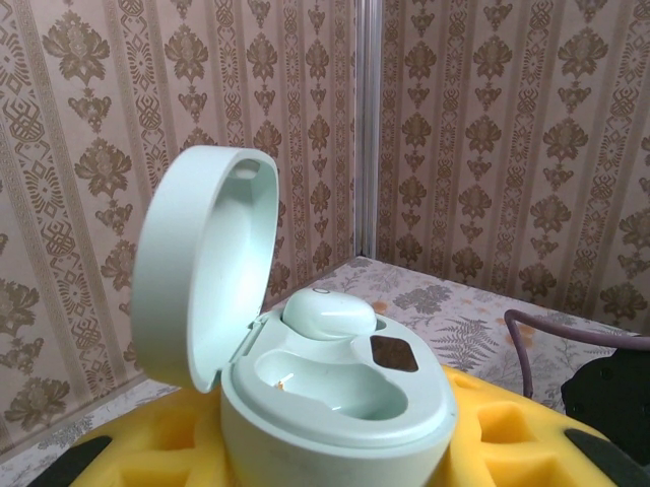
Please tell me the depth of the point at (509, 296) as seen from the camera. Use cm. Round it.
82 centimeters
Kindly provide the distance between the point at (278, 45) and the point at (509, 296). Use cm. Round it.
66 centimeters
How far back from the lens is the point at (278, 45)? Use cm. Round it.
67 centimeters
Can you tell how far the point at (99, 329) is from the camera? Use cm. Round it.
53 centimeters
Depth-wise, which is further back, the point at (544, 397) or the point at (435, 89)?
the point at (435, 89)
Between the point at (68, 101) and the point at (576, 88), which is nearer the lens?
the point at (68, 101)
